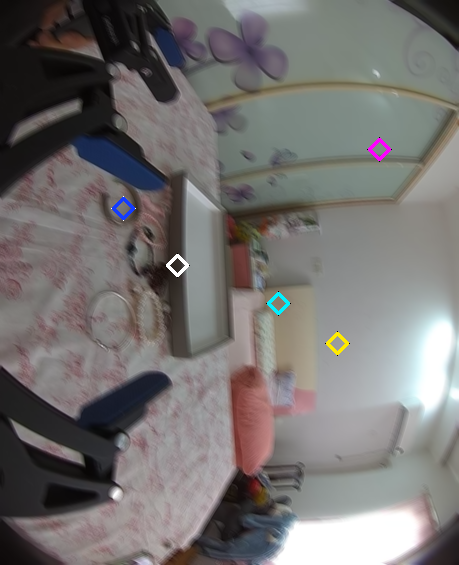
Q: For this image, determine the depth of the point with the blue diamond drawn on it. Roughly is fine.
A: About 25 cm.
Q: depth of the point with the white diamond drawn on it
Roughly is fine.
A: About 34 cm.
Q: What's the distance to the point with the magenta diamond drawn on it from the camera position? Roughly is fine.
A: About 116 cm.
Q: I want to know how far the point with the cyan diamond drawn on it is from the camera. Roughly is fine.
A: About 230 cm.
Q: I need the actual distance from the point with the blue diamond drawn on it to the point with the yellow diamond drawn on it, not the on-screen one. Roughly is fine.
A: About 244 cm.
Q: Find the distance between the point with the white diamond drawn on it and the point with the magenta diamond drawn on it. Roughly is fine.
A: About 179 cm.
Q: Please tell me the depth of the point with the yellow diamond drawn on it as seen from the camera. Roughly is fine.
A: About 214 cm.
